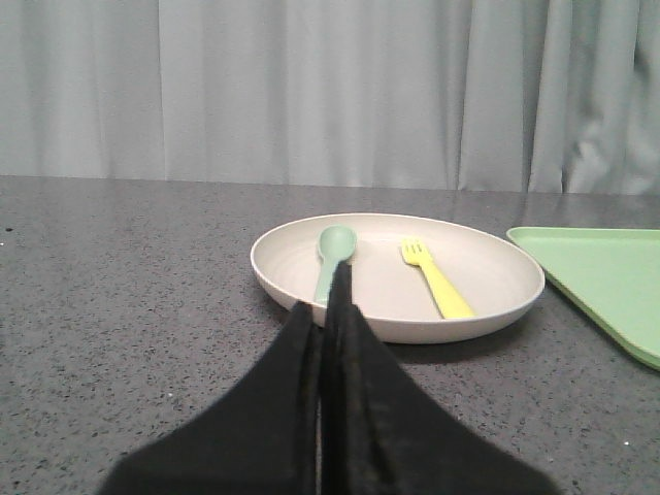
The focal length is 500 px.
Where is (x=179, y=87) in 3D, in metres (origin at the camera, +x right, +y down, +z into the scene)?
(-0.213, -0.194, 0.717)

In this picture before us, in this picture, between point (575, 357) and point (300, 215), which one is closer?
point (575, 357)

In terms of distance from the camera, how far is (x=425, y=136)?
75.2 cm

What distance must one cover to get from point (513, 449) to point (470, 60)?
58.7 cm

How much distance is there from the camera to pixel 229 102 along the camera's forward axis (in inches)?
28.63

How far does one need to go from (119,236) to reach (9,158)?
14.32 inches

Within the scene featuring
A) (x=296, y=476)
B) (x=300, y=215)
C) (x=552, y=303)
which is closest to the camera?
(x=296, y=476)

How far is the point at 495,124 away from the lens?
2.435 feet

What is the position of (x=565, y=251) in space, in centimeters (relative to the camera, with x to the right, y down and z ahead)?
(23.5, 2.7, 50.9)

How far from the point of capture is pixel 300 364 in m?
0.086

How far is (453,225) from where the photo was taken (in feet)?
1.611

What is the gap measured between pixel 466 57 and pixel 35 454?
2.219 ft

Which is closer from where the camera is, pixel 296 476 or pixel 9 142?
pixel 296 476

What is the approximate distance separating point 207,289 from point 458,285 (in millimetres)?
203

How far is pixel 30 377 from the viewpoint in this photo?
11.11 inches

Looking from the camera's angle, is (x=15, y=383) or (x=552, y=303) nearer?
(x=15, y=383)

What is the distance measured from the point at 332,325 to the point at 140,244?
16.71 inches

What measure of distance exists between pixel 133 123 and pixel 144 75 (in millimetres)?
70

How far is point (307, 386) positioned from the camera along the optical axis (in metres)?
0.085

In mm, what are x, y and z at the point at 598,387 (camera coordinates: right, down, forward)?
(152, 93, 290)

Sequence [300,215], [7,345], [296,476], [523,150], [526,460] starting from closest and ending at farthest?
[296,476] < [526,460] < [7,345] < [300,215] < [523,150]

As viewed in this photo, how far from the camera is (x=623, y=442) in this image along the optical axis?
0.807ft

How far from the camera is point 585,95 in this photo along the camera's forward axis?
0.754m
